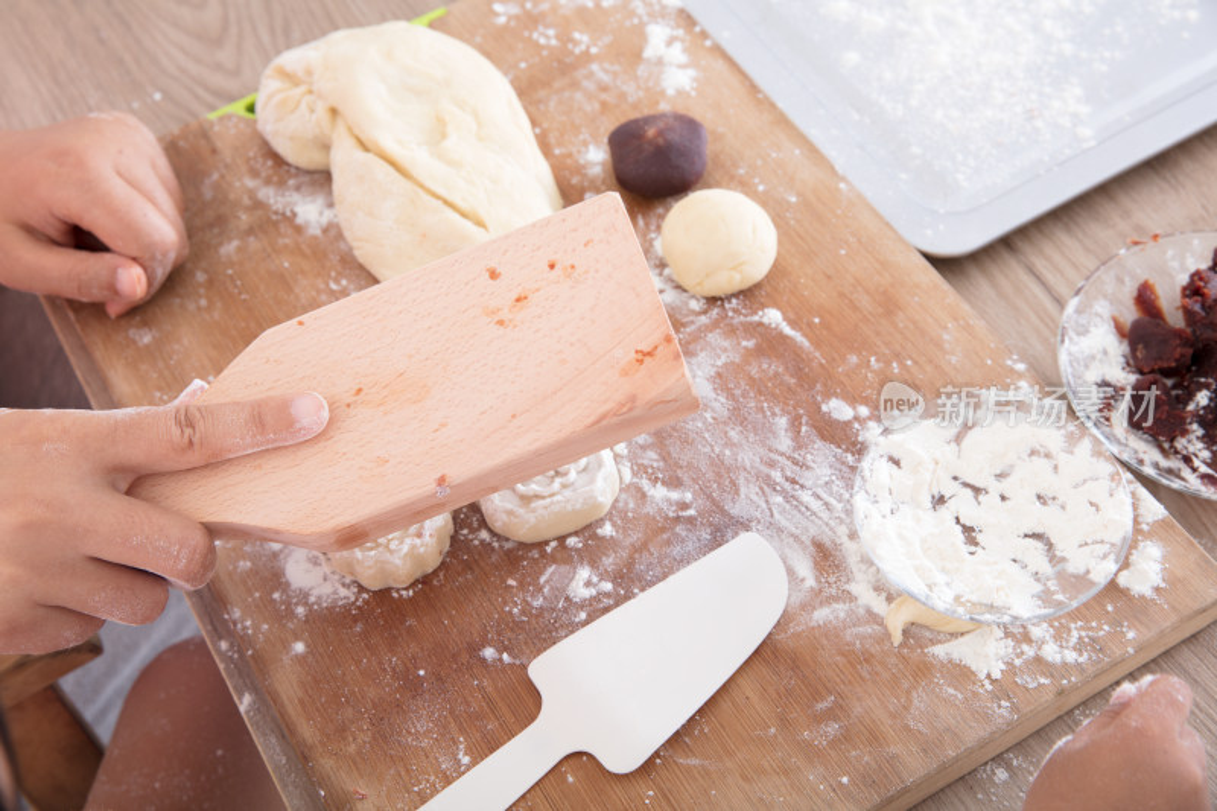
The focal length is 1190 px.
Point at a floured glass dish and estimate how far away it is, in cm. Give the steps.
Pixel: (994, 515)
Endpoints: (854, 499), (1131, 530)
Span in the image = sqrt((1131 - 854)^2 + (530 - 499)^2) = 279 px
True span ≈ 11.6 cm
Distance from the camera = focal length * true span / span in the image = 1190 * 11.6 / 279 = 49.5 cm
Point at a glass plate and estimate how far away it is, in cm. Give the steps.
Pixel: (1030, 548)
Endpoints: (854, 518), (1131, 539)
Span in the image = sqrt((1131 - 854)^2 + (539 - 518)^2) = 278 px
True span ≈ 11.3 cm
Distance from the camera = focal length * true span / span in the image = 1190 * 11.3 / 278 = 48.4 cm
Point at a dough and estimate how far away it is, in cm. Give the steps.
Pixel: (406, 140)
Endpoints: (270, 64), (540, 216)
Span in the image = sqrt((540 - 270)^2 + (216 - 64)^2) = 310 px
True span ≈ 15.1 cm
Distance from the camera = focal length * true span / span in the image = 1190 * 15.1 / 310 = 58.0 cm
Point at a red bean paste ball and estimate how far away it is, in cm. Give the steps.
Pixel: (659, 154)
Endpoints: (613, 162), (706, 145)
Span in the image = sqrt((706 - 613)^2 + (162 - 145)^2) = 95 px
True span ≈ 4.6 cm
Distance from the camera = focal length * true span / span in the image = 1190 * 4.6 / 95 = 57.6 cm
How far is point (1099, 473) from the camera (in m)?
0.499
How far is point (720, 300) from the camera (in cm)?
57.3
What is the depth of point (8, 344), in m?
0.711
